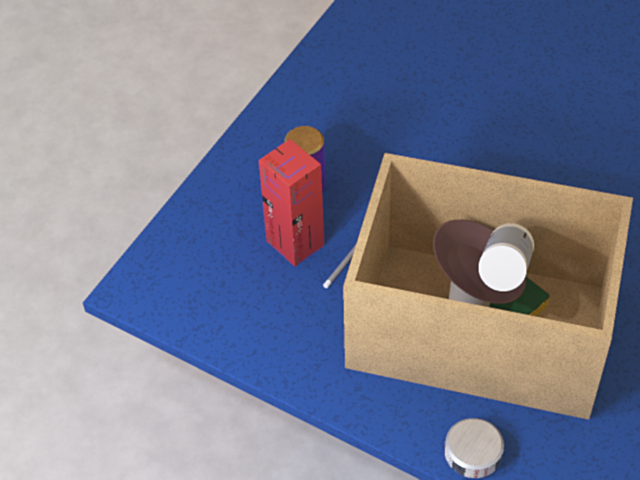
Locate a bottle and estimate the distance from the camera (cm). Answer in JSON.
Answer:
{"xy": [506, 257], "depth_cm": 185.8}

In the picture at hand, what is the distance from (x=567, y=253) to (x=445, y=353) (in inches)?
11.38

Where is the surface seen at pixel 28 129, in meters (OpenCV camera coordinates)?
(-0.717, -0.272, 3.173)

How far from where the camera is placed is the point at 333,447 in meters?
2.616

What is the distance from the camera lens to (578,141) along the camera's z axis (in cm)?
229.0

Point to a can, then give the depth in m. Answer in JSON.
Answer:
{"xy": [474, 448], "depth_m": 1.885}

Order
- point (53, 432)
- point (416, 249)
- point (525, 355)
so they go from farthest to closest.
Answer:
point (53, 432), point (416, 249), point (525, 355)

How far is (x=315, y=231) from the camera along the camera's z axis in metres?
2.112

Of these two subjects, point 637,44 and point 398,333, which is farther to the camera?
point 637,44

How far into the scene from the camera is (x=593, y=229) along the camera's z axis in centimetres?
198.5

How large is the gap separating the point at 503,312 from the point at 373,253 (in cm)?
26.2

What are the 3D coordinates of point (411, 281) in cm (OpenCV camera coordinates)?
(15.0, 6.8, 211.0)

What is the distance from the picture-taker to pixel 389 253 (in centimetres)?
214.6

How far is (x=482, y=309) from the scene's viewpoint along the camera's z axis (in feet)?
5.940

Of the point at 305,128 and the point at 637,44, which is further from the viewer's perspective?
the point at 637,44

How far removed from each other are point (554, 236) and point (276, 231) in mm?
448

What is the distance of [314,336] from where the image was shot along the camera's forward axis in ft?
6.735

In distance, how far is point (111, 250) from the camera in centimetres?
293.8

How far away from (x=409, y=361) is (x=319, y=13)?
64.96 inches
